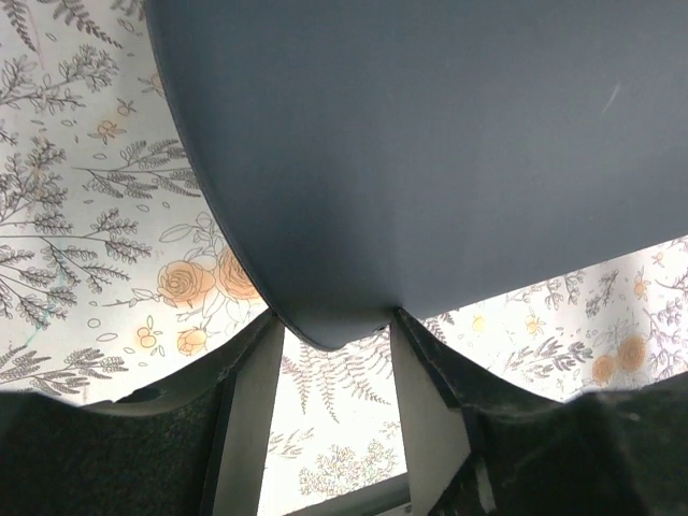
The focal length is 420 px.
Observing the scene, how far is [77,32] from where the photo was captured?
23.3cm

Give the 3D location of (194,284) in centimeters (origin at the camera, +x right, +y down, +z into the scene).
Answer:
(-9.7, 1.3, 26.7)

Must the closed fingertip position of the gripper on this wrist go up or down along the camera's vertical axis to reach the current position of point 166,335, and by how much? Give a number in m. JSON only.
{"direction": "down", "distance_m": 0.027}

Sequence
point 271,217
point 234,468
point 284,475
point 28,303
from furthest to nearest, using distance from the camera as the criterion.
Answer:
point 284,475, point 28,303, point 271,217, point 234,468

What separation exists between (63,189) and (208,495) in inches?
9.13

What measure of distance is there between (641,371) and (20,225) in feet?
1.776

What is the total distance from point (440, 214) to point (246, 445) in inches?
3.78

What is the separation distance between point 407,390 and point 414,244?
0.179ft

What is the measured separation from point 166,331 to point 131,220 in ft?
0.235

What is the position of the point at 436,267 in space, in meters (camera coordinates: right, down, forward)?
(0.033, 0.001, 0.152)

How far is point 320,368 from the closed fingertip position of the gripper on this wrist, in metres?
0.163

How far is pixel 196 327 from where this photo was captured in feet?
0.883

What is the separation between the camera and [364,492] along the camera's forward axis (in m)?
0.328

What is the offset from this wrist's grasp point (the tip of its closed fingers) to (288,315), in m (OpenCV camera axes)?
(-0.015, -0.002, -0.013)

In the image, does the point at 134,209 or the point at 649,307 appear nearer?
the point at 134,209

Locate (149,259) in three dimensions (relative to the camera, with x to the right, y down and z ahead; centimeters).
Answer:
(-12.1, -0.3, 25.6)

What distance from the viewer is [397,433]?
329mm

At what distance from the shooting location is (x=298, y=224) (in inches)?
5.30

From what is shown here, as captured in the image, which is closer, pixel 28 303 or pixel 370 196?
pixel 370 196

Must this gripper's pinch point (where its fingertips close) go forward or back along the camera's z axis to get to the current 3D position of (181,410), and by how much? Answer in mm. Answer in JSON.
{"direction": "back", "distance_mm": 89}

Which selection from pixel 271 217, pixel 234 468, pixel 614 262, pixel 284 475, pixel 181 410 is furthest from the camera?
pixel 614 262

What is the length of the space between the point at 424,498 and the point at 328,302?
6.7 centimetres

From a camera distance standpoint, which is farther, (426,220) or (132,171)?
(132,171)

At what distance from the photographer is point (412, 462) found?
0.351ft

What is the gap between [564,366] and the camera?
1.270ft

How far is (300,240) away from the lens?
0.135 metres

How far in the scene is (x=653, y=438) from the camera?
0.032 m
